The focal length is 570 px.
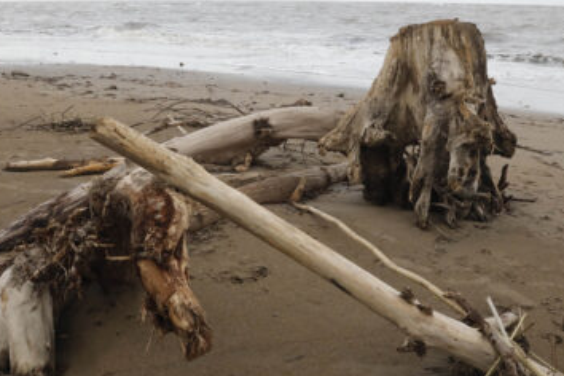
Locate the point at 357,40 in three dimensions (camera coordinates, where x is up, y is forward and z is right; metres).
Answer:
(5.47, 20.86, 2.78)

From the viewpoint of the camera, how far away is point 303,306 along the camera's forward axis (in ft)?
9.25

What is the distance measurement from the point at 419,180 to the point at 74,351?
94.1 inches

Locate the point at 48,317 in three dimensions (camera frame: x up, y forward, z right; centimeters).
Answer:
(-55, 237, -99)

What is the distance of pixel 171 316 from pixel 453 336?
981 millimetres

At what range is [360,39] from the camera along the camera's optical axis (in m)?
21.3

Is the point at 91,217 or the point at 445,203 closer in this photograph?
the point at 91,217

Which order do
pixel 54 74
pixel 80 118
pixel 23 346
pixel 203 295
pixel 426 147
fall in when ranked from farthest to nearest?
pixel 54 74 → pixel 80 118 → pixel 426 147 → pixel 203 295 → pixel 23 346

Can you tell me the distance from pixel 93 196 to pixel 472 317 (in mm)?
1588

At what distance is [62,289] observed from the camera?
2517 mm

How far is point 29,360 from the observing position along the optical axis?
87.9 inches

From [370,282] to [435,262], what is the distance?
149 centimetres

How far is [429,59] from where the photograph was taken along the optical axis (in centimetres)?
371

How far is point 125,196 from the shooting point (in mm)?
2236

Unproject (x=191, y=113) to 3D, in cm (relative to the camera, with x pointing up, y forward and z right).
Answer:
(90, 678, -110)

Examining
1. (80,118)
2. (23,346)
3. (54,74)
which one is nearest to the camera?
(23,346)

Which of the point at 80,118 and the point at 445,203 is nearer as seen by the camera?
the point at 445,203

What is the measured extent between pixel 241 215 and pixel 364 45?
18.4 metres

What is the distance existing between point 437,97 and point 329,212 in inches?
41.4

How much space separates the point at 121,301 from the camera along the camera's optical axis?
2715 millimetres

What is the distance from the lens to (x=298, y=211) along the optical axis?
387 cm

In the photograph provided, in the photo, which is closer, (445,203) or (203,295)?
(203,295)

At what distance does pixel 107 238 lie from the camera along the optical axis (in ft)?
8.21
